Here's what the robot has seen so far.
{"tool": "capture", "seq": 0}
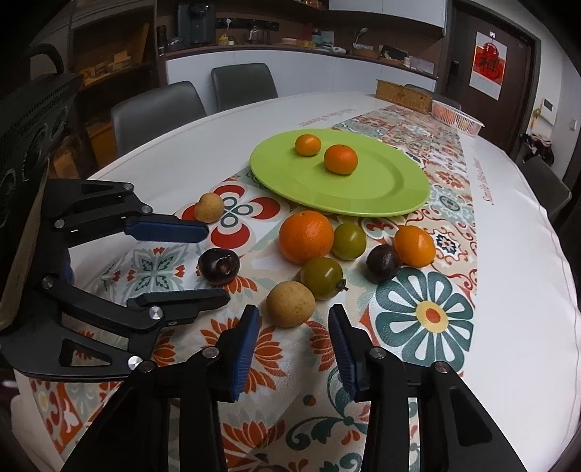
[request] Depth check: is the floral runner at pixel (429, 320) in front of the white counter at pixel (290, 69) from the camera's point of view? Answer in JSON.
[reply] {"value": true}
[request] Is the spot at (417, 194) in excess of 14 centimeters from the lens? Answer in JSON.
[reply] {"value": true}
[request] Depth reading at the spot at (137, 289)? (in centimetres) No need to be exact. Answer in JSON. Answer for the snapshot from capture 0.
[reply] {"value_cm": 14}
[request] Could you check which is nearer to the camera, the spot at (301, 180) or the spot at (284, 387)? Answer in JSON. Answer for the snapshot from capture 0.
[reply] {"value": "spot at (284, 387)"}
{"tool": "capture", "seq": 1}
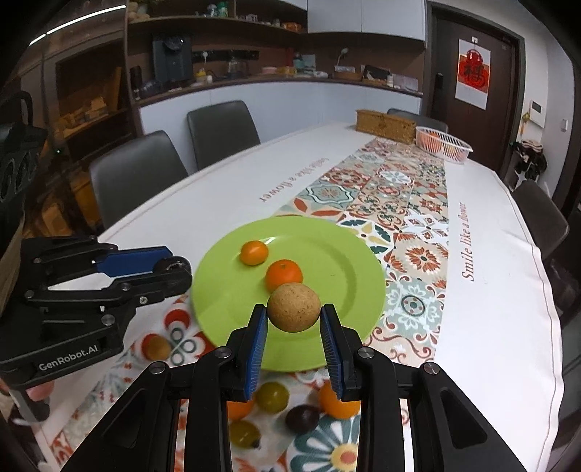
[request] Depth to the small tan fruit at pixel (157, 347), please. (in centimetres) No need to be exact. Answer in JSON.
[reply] {"value_cm": 18}
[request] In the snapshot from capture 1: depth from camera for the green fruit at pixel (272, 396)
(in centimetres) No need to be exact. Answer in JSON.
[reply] {"value_cm": 15}
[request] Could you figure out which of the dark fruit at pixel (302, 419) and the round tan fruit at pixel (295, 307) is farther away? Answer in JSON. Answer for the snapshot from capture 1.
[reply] {"value": "dark fruit"}
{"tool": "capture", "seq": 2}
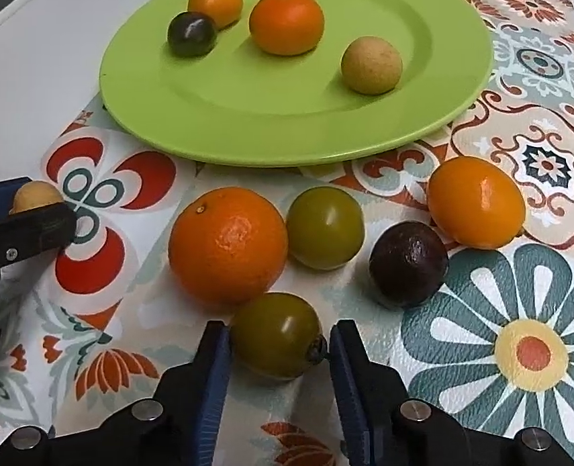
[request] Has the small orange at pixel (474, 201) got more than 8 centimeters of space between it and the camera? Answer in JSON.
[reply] {"value": true}
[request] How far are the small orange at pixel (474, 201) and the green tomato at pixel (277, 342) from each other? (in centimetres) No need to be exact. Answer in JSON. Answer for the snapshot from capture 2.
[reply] {"value_cm": 8}
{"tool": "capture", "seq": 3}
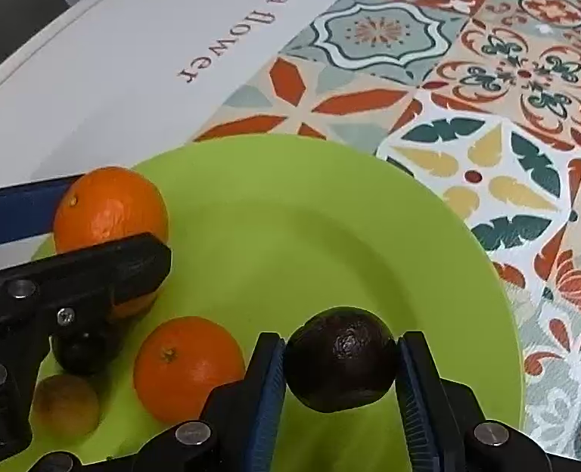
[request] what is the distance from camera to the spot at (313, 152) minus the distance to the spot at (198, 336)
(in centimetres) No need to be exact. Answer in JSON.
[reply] {"value_cm": 5}
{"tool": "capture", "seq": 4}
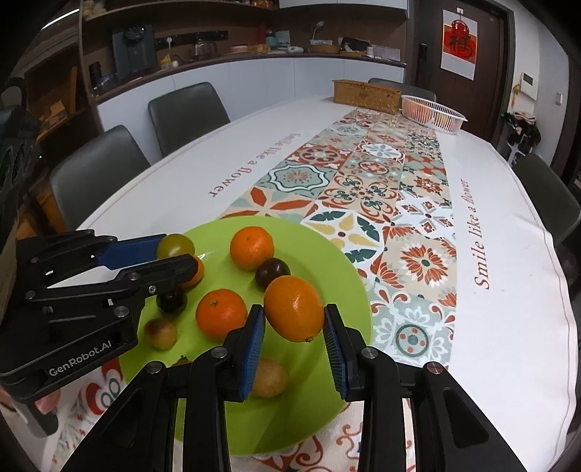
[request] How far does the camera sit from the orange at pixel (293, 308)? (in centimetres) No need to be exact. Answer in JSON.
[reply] {"value_cm": 11}
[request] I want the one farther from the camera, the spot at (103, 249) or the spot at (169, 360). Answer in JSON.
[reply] {"value": "spot at (169, 360)"}
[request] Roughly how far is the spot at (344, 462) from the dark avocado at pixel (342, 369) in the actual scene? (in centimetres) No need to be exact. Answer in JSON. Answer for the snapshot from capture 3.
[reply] {"value_cm": 6}
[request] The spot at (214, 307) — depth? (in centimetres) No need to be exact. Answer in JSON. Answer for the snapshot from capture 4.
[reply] {"value_cm": 15}
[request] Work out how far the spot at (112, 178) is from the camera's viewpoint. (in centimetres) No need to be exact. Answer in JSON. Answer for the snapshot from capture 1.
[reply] {"value_cm": 59}
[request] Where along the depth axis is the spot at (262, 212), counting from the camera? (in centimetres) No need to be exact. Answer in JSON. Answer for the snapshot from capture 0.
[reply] {"value_cm": 21}
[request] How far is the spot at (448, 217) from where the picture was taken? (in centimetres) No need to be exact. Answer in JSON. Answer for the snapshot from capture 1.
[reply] {"value_cm": 37}
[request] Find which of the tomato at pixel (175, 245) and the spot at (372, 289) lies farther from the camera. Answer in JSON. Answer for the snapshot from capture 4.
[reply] {"value": "spot at (372, 289)"}
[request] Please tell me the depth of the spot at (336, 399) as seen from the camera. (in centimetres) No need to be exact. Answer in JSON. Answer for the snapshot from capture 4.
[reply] {"value_cm": 12}
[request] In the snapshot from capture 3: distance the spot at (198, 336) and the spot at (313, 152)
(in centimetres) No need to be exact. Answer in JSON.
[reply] {"value_cm": 10}
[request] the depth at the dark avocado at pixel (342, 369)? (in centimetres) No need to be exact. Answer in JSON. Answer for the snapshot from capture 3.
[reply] {"value_cm": 11}
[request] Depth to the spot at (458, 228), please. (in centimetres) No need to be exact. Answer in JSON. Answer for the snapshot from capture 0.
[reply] {"value_cm": 21}
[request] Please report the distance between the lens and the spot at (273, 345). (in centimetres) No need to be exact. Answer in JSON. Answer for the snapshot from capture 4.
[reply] {"value_cm": 16}
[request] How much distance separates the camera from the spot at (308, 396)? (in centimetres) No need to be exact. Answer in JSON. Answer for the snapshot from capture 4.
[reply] {"value_cm": 12}
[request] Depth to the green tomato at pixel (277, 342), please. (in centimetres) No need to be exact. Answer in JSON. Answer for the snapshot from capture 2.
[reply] {"value_cm": 11}
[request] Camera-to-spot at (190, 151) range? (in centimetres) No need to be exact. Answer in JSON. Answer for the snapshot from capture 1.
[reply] {"value_cm": 92}
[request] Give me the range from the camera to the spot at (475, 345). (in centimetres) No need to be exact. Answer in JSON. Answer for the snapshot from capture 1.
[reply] {"value_cm": 18}
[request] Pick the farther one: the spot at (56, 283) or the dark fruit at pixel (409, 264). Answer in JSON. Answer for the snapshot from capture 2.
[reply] {"value": "spot at (56, 283)"}
